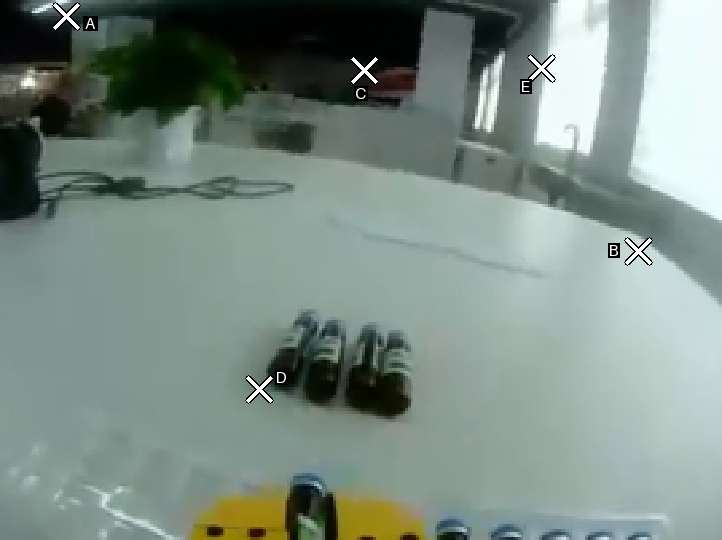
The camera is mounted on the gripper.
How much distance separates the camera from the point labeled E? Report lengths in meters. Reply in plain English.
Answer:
The photo places the point labeled E at a depth of 3.68 m.
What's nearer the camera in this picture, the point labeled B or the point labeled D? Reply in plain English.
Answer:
Weighing the point labeled B against the point labeled D for camera distance, the nearer is the point labeled D.
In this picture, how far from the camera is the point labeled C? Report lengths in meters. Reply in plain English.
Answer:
The z-distance from the camera to the point labeled C is 4.96 m.
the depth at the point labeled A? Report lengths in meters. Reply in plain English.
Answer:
From the lens, the point labeled A is about 3.80 m away.
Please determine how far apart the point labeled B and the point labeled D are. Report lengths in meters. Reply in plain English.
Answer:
The straight-line distance between the point labeled B and the point labeled D is 0.93 m.
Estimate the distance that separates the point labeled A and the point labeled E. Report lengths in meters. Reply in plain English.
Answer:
A string stretched from the point labeled A to the point labeled E would measure 6.30 m.
